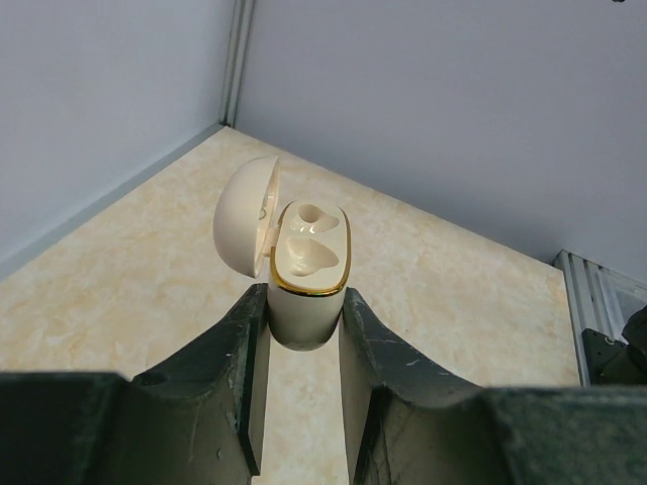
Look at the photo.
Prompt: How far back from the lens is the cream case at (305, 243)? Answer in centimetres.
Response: ~12.6cm

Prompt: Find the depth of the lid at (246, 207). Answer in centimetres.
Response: ~11.6cm

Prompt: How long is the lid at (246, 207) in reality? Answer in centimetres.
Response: ~3.3cm

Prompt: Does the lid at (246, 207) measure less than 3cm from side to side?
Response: yes

